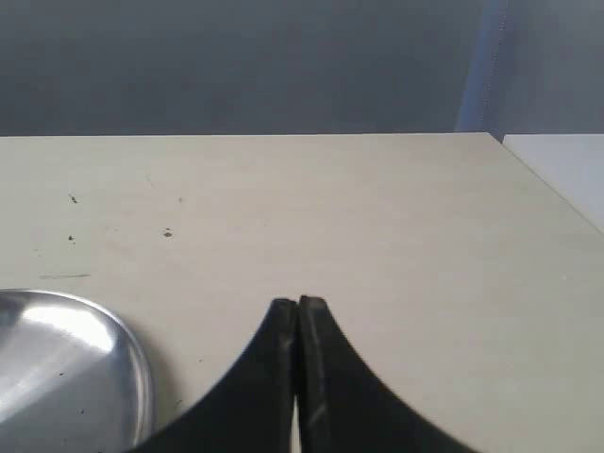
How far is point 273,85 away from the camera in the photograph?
2.676 feet

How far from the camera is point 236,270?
1.435 ft

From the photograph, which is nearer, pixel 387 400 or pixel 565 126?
pixel 387 400

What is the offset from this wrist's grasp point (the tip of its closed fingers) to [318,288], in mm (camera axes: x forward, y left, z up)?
(300, -16, -40)

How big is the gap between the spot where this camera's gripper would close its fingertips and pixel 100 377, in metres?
0.26

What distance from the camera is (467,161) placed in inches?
25.02

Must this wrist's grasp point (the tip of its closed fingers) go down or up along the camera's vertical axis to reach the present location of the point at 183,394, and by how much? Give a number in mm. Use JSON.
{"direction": "down", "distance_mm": 98}

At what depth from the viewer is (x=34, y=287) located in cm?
41.1

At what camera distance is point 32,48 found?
74.7 cm

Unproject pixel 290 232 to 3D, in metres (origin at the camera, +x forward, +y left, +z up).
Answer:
(0.489, 0.011, -0.025)

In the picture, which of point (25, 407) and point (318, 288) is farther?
point (318, 288)

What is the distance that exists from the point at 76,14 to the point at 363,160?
19.85 inches

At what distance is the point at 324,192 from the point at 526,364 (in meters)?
0.28

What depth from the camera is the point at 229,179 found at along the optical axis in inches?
22.76

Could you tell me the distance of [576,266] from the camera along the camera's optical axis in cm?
45.6

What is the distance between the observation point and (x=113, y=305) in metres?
0.40

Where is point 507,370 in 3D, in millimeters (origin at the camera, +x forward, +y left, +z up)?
(352, -155, -121)

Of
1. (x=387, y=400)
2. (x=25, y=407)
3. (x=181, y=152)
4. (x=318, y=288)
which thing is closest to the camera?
(x=387, y=400)

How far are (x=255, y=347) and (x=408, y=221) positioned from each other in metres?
0.44

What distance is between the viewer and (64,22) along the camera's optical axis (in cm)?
73.4

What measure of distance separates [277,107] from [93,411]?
0.63 m

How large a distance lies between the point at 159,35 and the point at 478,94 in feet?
1.92

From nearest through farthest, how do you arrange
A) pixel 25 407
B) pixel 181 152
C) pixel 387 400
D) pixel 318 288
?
pixel 387 400
pixel 25 407
pixel 318 288
pixel 181 152

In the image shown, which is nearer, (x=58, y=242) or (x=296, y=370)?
(x=296, y=370)

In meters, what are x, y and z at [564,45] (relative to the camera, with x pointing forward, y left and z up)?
(0.775, -0.435, 0.269)

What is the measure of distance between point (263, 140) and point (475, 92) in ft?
1.49

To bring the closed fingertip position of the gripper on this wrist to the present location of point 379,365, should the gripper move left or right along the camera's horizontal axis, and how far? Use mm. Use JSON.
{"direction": "right", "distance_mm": 60}
